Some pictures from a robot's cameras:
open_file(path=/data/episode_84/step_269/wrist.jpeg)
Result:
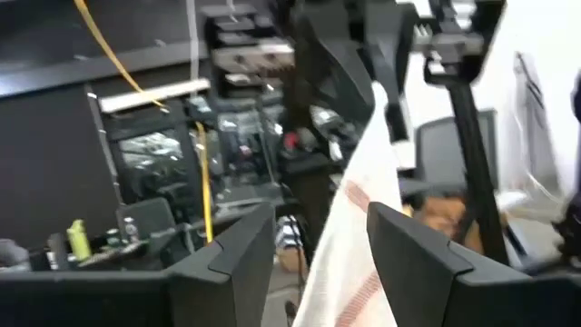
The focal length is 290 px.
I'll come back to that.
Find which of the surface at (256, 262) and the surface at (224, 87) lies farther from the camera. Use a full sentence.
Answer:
In terms of distance to the camera, between the surface at (256, 262) and the surface at (224, 87) the larger belongs to the surface at (224, 87).
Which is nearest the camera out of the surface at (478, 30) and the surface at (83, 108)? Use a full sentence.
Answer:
Of the two, the surface at (478, 30) and the surface at (83, 108), the one nearest the camera is the surface at (478, 30).
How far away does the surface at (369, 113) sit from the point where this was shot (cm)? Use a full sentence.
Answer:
The surface at (369, 113) appears at a camera distance of 13.8 cm.
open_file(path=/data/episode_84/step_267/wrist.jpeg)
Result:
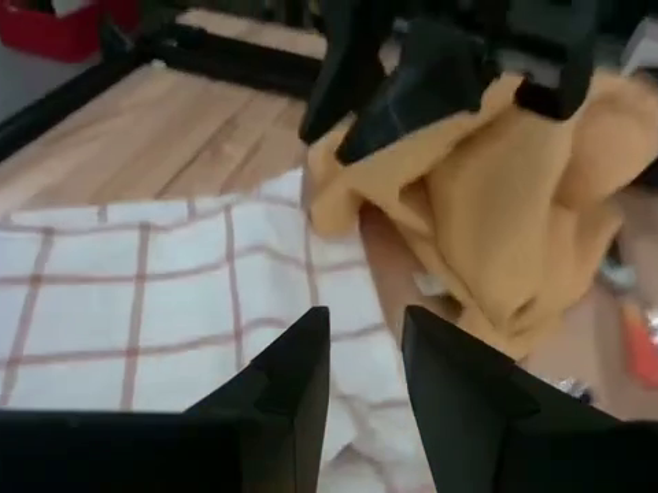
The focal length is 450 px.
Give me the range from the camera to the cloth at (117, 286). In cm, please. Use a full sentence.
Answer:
The cloth at (117, 286) appears at a camera distance of 28.8 cm.
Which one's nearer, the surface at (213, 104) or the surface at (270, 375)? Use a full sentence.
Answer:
Checking the surface at (213, 104) against the surface at (270, 375), the one with less depth is the surface at (270, 375).
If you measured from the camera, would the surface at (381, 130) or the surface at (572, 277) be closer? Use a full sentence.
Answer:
Between the surface at (381, 130) and the surface at (572, 277), the one that comes first in depth is the surface at (381, 130).
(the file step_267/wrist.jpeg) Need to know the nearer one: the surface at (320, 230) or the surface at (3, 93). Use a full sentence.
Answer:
Of the surface at (320, 230) and the surface at (3, 93), the one in front from the camera's view is the surface at (320, 230).
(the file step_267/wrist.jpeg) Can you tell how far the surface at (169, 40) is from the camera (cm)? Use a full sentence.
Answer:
Measured from the camera, the surface at (169, 40) is 53.6 cm away.
